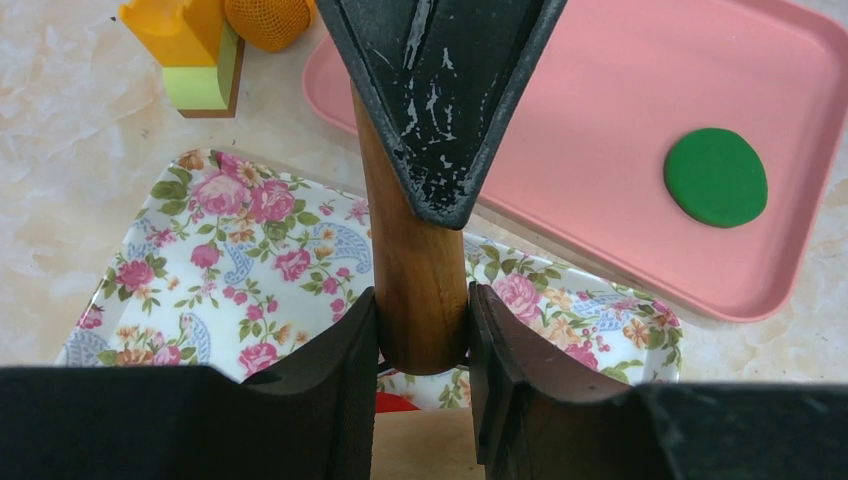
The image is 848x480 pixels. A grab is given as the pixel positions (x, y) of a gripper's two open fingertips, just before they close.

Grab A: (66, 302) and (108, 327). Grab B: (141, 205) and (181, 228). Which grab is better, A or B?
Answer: B

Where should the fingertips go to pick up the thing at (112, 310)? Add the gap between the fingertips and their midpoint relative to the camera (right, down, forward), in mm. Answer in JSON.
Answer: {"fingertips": [[140, 183], [179, 257]], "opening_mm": 54, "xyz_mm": [-156, -12, 246]}

